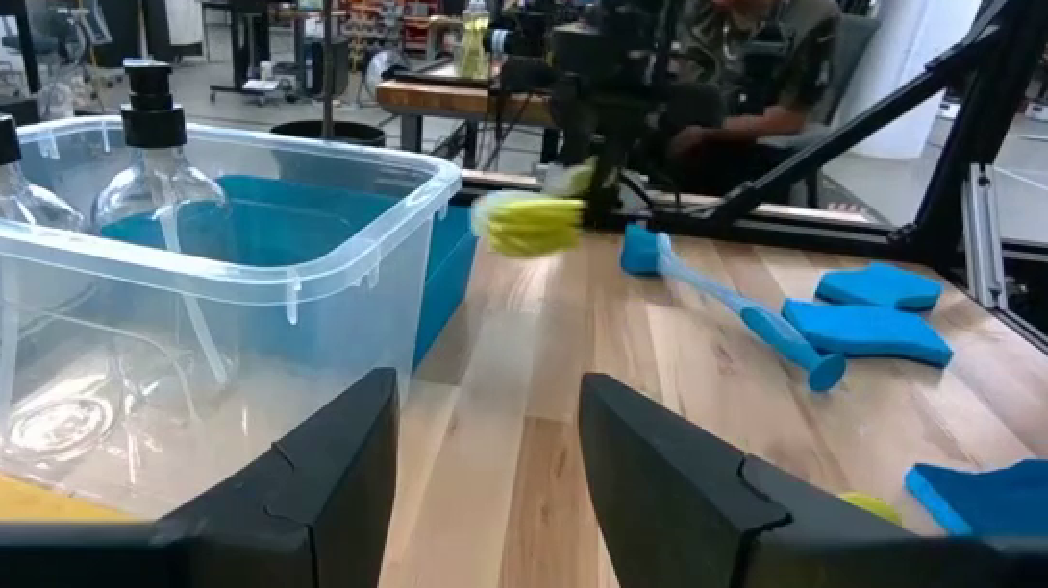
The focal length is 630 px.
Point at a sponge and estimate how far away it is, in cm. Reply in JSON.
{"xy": [852, 329], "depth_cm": 49.3}
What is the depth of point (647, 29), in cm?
47.3
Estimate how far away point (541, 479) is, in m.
0.319
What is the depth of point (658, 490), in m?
0.078
